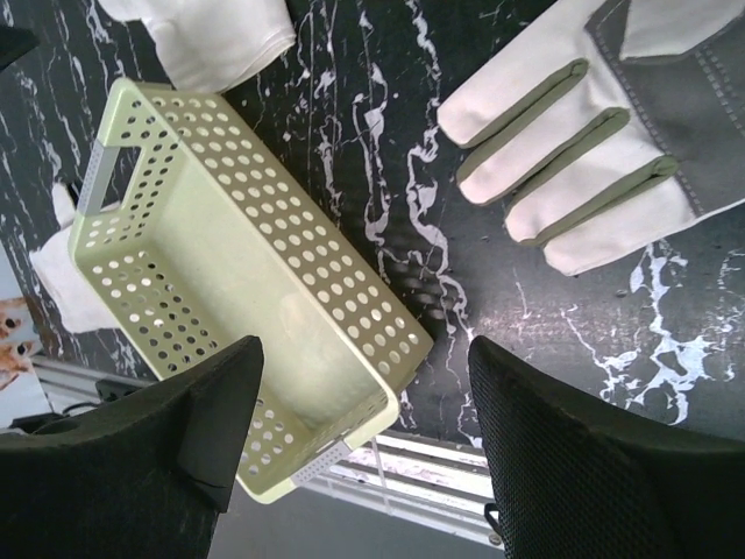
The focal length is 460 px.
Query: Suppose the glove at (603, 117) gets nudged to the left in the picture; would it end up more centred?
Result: Yes.
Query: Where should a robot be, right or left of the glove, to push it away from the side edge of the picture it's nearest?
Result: Right.
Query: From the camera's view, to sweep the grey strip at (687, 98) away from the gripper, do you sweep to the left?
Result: No.
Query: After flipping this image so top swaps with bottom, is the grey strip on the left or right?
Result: Right.
